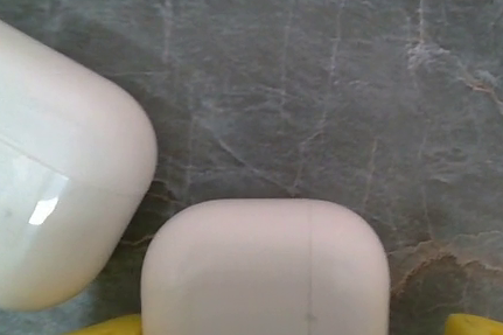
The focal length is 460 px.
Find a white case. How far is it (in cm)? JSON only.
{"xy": [263, 320], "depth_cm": 7.4}
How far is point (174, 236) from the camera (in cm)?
7.6
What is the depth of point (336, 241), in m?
0.08
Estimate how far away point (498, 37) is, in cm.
9.2
